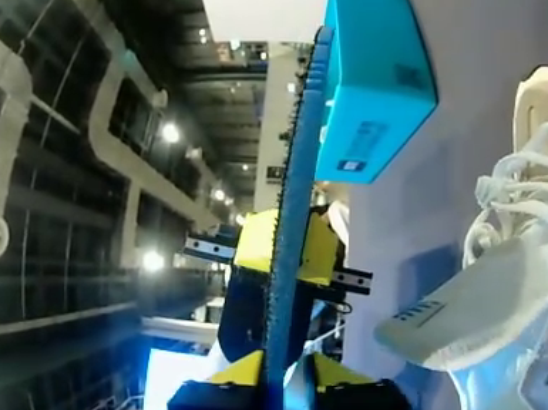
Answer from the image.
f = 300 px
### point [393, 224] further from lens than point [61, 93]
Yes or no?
no

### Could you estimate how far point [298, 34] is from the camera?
around 5.10 metres

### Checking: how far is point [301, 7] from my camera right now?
around 4.40 metres

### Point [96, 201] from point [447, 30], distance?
around 6.42 metres

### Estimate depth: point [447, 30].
around 0.31 metres

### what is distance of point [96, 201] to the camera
around 5.41 metres

